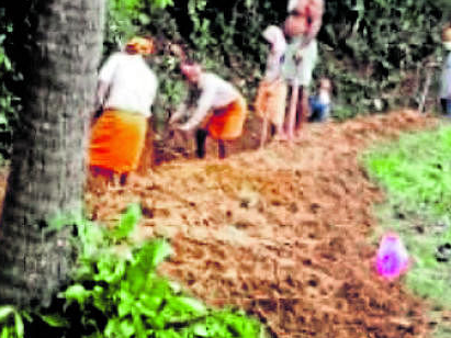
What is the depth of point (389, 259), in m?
4.586
